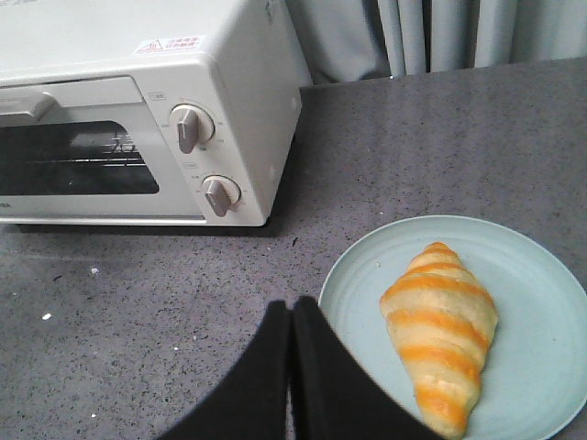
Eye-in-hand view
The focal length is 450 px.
Q: Compute the depth of the spot at (236, 259) in camera coordinates. Measure in mm. A rough figure will do.
A: 455
Q: The spot at (347, 79) — depth? Measure in mm. A rough figure will do.
A: 669
Q: What is the depth value of the spot at (301, 34)? Measure in mm. A rough figure will do.
A: 634
Q: What is the direct line distance between the spot at (347, 79) and the spot at (236, 259)? Measure in mm. A rough figure will do.
A: 352
Q: Of the two, the spot at (345, 198) and the spot at (339, 286), which one is farther back?
A: spot at (345, 198)
Q: Judging from the image, how far is the spot at (56, 82) from the spot at (345, 198)? Measure in mm. A rough figure will do.
A: 289
Q: closer to camera: the spot at (56, 82) or the spot at (69, 332)?
A: spot at (56, 82)
Q: Please compute the straight-line distance between the spot at (339, 286) and the spot at (301, 34). Measure in mm. A rough figure will do.
A: 395
